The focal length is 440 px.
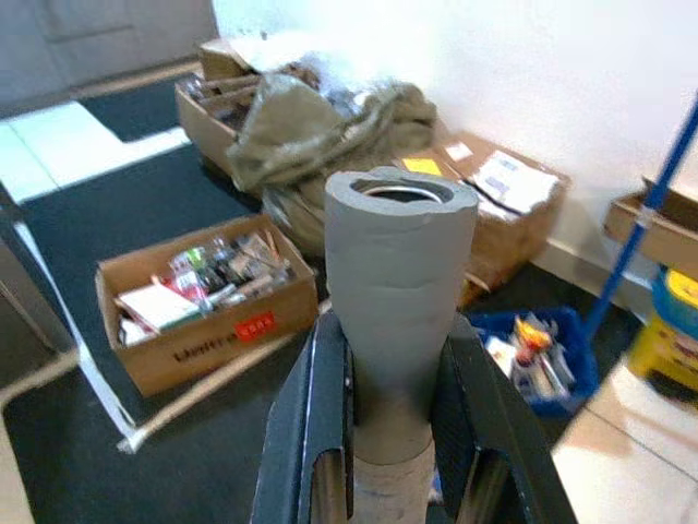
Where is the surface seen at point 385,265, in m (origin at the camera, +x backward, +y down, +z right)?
(-0.070, 0.002, 0.006)

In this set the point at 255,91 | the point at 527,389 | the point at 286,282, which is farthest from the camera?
the point at 255,91

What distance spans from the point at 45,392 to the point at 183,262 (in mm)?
441

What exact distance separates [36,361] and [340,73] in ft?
3.76

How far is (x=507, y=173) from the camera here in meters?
1.20

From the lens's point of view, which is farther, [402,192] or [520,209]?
[520,209]

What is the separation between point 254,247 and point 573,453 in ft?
3.00

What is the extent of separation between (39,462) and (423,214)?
3.865ft

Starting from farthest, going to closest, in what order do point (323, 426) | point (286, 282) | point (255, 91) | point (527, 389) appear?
point (255, 91), point (286, 282), point (527, 389), point (323, 426)

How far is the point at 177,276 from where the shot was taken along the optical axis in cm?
116.5

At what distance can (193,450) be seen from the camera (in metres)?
0.94

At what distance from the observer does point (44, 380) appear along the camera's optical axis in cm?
109.1

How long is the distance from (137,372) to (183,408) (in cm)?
13.3

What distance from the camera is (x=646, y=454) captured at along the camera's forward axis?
2.937 feet

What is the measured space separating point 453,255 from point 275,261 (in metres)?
1.20

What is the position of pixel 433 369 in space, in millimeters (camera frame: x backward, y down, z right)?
(-84, 22, 16)

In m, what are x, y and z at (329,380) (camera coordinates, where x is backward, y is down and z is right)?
(-0.072, 0.020, -0.003)

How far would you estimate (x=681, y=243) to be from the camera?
871mm

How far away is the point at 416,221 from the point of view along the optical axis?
67mm

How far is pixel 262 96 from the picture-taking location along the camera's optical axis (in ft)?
4.13

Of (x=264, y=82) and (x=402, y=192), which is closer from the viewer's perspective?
(x=402, y=192)

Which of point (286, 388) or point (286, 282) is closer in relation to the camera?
point (286, 388)

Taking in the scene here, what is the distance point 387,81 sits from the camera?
1281 mm
